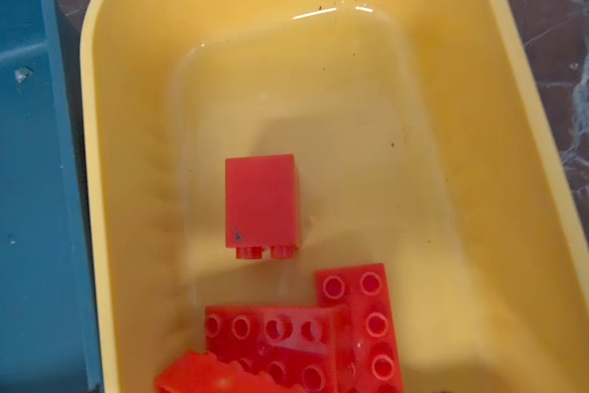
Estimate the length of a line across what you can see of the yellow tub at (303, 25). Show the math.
True size ≈ 16.5 cm
Edge pixels: (92, 234), (568, 192)
Size in pixels = √((568 - 92)² + (234 - 192)²) = 478 px
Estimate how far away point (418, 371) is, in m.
0.176
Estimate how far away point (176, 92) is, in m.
0.211
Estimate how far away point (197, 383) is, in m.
0.142
